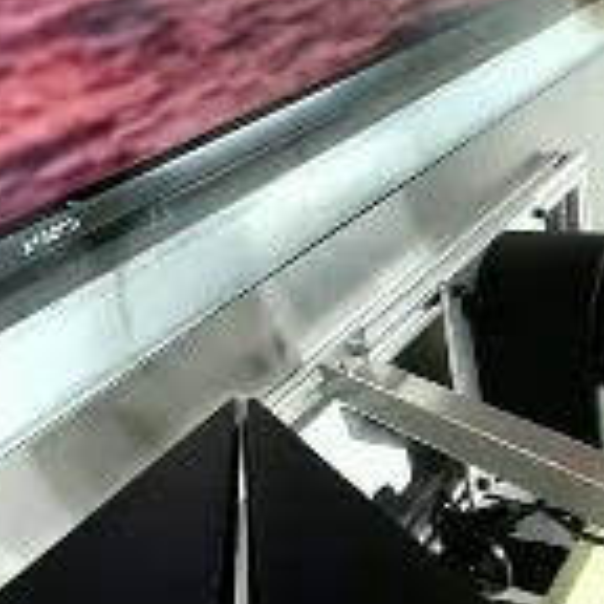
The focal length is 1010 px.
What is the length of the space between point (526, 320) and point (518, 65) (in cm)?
20.3

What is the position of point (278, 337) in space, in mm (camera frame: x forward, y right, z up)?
(481, -11, -17)

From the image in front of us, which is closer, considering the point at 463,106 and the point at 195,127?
the point at 195,127

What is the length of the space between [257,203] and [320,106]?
82 mm

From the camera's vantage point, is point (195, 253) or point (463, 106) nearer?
point (195, 253)

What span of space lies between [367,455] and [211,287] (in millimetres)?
148

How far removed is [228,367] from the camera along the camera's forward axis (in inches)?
17.79

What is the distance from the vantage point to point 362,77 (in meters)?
0.543

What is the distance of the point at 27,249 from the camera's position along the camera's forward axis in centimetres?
36.4

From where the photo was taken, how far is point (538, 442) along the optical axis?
1.293 ft

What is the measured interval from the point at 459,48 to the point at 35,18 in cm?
34.0

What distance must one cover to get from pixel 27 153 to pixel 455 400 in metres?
0.203

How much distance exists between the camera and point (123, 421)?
0.397 metres

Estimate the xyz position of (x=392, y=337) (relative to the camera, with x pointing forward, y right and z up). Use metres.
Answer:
(0.532, 0.047, -0.019)

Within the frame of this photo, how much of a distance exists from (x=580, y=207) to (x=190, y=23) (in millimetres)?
419

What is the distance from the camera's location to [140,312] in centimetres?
39.8

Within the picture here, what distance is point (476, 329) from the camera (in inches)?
23.76

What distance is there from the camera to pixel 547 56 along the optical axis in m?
0.733

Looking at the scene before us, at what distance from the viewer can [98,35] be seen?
38.4 cm

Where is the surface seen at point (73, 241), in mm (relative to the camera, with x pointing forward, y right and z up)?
(381, -87, 23)
